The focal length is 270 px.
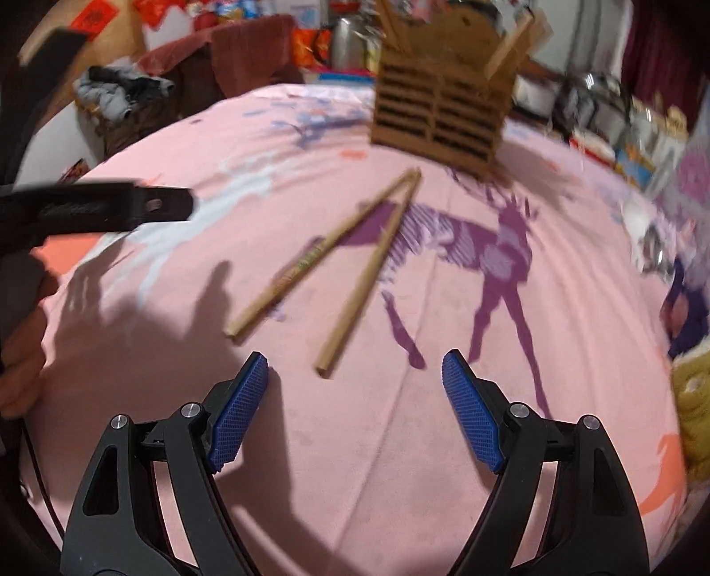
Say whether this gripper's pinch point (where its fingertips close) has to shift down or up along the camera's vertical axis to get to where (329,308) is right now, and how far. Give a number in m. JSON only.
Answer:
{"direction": "up", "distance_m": 0.023}

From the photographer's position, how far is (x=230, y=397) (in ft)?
0.264

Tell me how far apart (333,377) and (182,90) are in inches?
97.07

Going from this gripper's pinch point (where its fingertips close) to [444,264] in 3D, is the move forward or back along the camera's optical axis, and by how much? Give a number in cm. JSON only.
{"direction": "forward", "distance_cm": 4.0}

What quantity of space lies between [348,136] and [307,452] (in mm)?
319

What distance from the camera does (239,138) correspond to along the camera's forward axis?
28.6 cm

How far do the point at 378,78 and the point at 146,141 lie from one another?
1.318 feet

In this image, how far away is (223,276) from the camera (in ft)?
0.498

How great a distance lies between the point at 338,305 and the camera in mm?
145

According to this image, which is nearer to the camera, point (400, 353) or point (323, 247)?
point (400, 353)

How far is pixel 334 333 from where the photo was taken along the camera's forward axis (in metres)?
0.131

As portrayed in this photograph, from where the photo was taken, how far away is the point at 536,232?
201mm

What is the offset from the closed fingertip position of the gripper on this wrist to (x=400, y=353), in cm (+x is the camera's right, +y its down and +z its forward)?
(2.1, -0.2, 0.1)

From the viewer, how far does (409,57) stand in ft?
0.656

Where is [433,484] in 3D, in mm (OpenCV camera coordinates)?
(33, 85, 89)

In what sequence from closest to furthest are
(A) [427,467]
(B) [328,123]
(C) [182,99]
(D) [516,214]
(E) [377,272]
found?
(A) [427,467]
(E) [377,272]
(D) [516,214]
(B) [328,123]
(C) [182,99]

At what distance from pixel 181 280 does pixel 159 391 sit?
7.2 centimetres

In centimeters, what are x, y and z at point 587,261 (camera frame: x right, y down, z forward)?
(21.3, -2.0, 18.3)

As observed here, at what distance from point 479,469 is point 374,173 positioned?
0.241 meters

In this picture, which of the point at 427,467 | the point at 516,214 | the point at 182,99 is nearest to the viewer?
the point at 427,467

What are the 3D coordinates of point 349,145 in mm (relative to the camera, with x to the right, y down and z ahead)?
(-7, -154, 279)

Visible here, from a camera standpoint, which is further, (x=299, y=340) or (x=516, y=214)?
(x=516, y=214)

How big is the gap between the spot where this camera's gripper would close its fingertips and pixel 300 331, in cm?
3.2

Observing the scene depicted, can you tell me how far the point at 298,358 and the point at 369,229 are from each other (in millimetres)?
103

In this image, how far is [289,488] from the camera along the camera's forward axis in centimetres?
8.6

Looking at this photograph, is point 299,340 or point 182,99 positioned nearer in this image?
point 299,340

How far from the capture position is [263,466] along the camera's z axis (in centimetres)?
9.0
